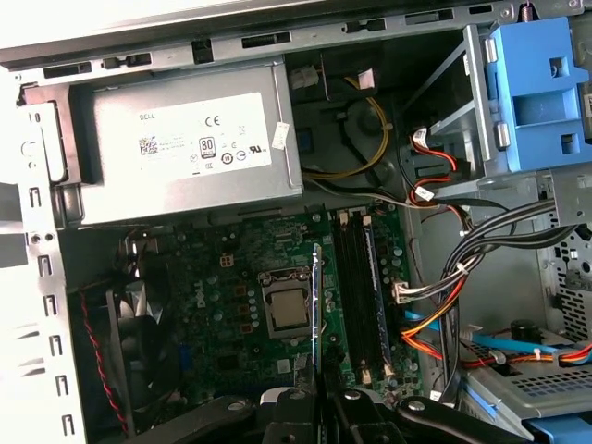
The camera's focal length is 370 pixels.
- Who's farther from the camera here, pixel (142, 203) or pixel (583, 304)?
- Pixel (583, 304) is the more distant one.
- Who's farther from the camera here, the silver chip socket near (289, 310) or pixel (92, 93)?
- The silver chip socket near (289, 310) is the more distant one.
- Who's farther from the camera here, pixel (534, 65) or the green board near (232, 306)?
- The green board near (232, 306) is the more distant one.
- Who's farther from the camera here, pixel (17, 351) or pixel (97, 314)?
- Pixel (17, 351) is the more distant one.
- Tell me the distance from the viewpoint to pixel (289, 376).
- 0.353 metres, roughly.
